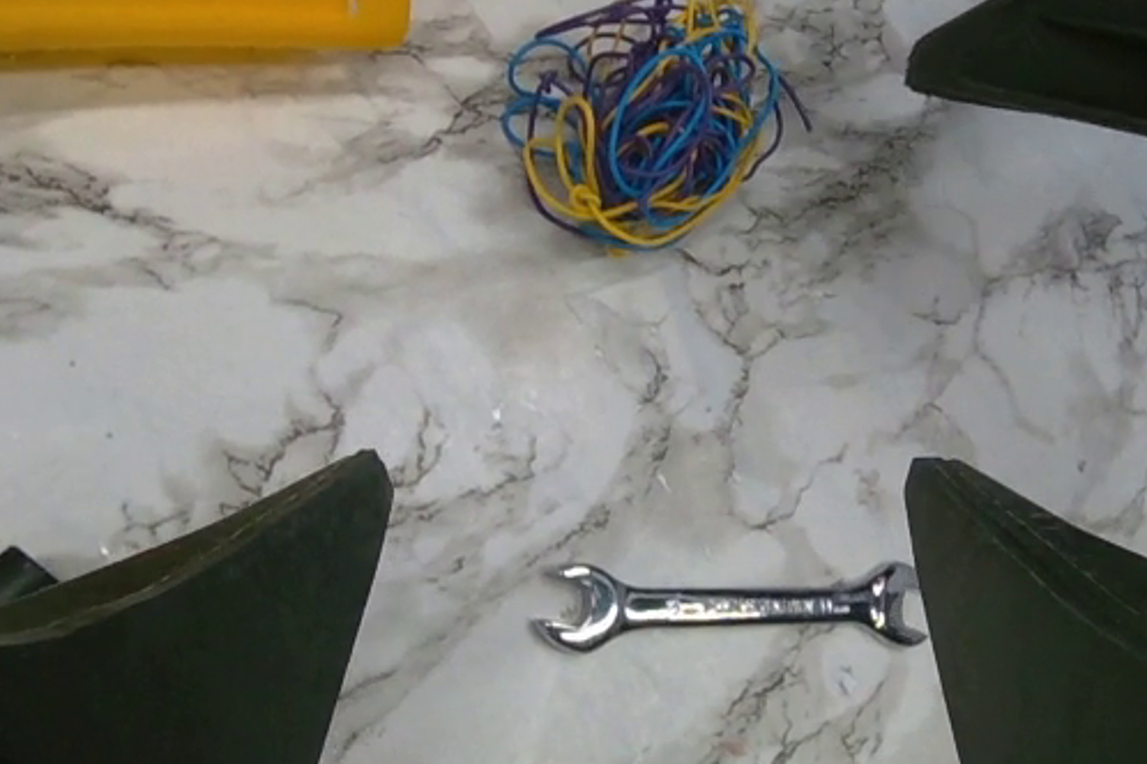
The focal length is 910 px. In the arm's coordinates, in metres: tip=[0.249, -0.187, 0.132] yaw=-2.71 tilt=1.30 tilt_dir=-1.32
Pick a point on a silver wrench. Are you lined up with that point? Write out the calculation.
Silver wrench: at (731, 610)
Where the gripper would land if lowered straight down: (442, 575)
Gap right in the image ~ 0.092 m
Gap up in the image ~ -0.004 m
Image right, in the arm's axes = (cos(yaw), sin(yaw)) = (cos(-2.71), sin(-2.71)) = (-0.908, -0.418)
Image up, in the arm's axes = (-sin(yaw), cos(yaw)) = (0.418, -0.908)
Move = gap right * image right + gap up * image up = 0.092 * (-0.908, -0.418) + (-0.004) * (0.418, -0.908) = (-0.085, -0.035) m
Goal = tip + move = (0.249, -0.187) + (-0.085, -0.035) = (0.164, -0.222) m
Length of the move = sqrt((-0.085)**2 + (-0.035)**2) = 0.092 m
Lined up (within 0.02 m)? 0.092 >= 0.02, so no
